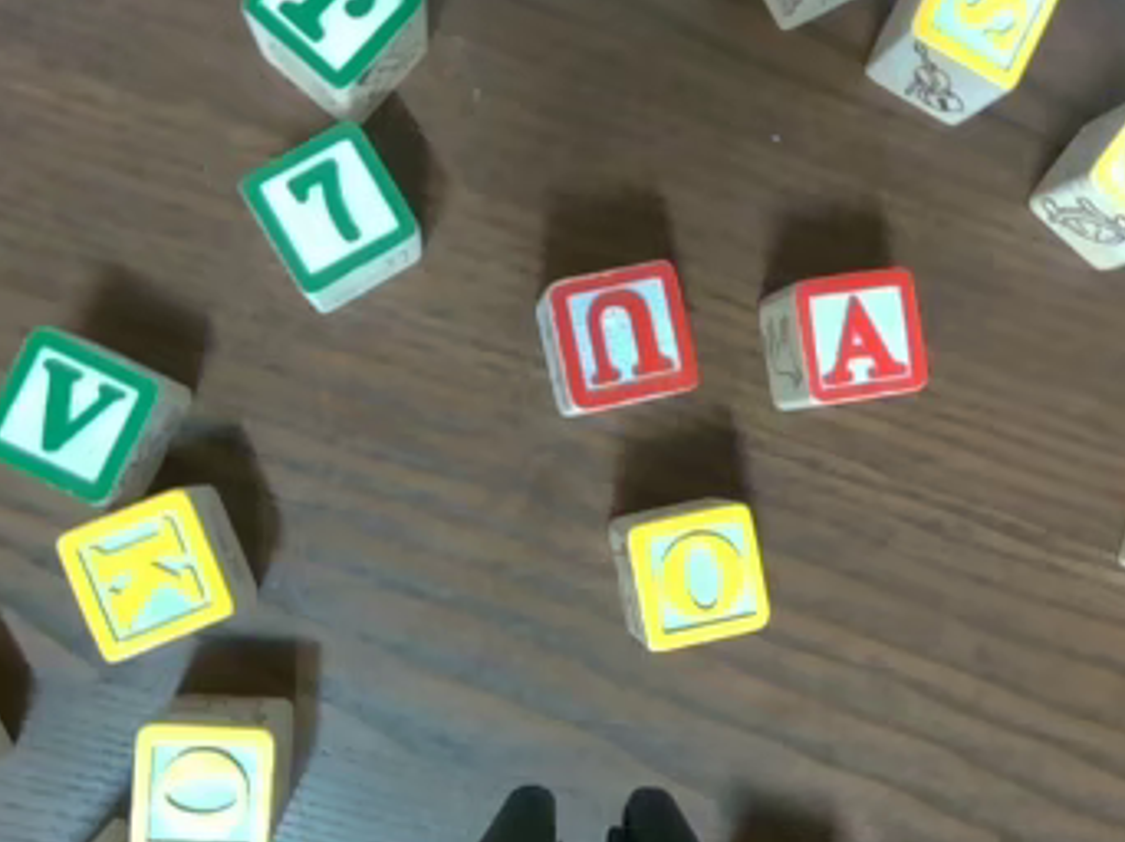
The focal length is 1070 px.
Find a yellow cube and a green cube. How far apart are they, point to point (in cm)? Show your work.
Yellow cube: pixel (685, 547), depth ≈ 24.6 cm
Green cube: pixel (327, 205), depth ≈ 23.5 cm
Gap in the image plane ≈ 11.0 cm
Depth gap = 24.6 − 23.5 = 1.1 cm
Total distance = √(gap in the image plane² + depth gap²) = √(11.0² + 1.1²) = 11.1 cm
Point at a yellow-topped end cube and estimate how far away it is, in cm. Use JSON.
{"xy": [985, 8], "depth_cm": 25.3}
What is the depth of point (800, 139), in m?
0.28
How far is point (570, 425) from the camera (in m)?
0.27
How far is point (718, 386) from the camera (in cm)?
27.8
